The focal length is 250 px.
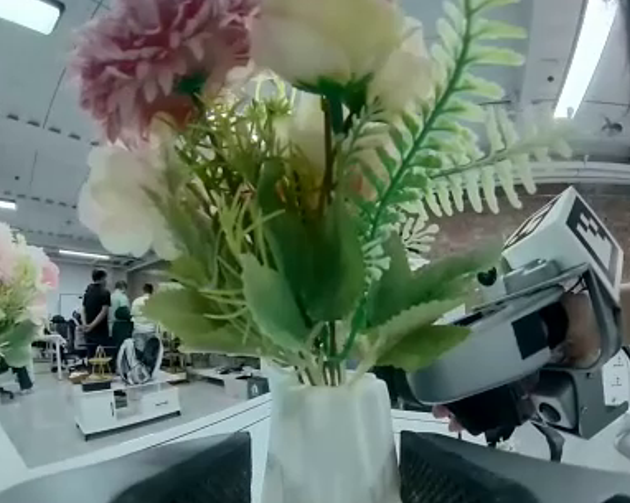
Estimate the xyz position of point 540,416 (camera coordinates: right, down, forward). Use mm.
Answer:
(154, 102, 106)

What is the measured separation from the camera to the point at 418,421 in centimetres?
43.3

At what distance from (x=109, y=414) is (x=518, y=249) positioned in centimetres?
262.6

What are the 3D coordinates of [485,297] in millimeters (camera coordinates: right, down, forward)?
(123, 28, 155)

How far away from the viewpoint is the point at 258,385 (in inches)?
102.38

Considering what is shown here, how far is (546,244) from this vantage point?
12.3 cm

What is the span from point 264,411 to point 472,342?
0.611m

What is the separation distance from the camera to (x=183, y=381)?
3.269 m

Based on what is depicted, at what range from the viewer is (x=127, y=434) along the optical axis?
148.1cm

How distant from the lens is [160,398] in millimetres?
1905

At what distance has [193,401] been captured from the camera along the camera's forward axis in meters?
2.456

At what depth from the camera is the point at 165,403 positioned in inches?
75.93

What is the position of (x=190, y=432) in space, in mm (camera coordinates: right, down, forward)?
(-269, 363, 401)

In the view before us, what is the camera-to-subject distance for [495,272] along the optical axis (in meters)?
0.153

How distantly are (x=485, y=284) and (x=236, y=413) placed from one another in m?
0.623
